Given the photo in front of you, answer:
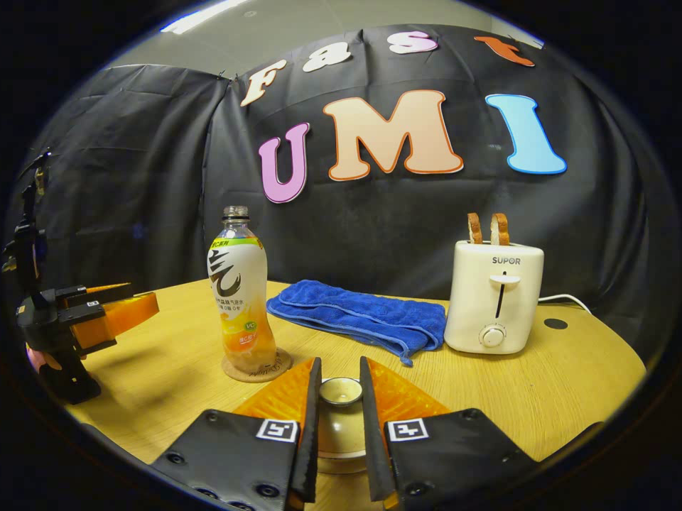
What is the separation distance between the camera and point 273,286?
721 millimetres

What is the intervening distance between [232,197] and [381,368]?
94.8 centimetres

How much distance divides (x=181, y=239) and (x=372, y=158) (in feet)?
3.20

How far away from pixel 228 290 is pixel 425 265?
19.89 inches

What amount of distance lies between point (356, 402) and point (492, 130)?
2.284ft

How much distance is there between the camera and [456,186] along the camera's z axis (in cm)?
50.5

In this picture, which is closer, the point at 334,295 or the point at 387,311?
the point at 387,311

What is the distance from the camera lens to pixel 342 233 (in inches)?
26.39

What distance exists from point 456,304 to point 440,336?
6.7 centimetres

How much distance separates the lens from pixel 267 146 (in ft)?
2.42

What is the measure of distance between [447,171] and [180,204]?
3.768 feet

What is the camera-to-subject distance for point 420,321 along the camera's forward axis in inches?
13.74

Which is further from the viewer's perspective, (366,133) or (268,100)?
(268,100)

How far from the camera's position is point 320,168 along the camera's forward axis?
66.1cm

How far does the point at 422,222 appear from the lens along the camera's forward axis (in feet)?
1.85

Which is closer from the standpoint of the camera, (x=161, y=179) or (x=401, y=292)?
(x=401, y=292)

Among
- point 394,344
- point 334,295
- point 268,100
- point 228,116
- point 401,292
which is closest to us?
point 394,344

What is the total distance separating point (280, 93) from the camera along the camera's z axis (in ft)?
2.26

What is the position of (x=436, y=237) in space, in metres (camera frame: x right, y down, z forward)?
(0.249, -0.055, 0.555)

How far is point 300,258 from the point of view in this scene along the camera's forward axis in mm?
753

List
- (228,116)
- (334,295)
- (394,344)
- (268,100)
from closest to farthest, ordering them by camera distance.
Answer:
(394,344), (334,295), (268,100), (228,116)

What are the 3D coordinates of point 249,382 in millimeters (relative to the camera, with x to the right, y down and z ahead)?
(-112, 175, 219)

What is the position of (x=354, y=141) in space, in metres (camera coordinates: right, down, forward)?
(0.041, -0.383, 0.596)
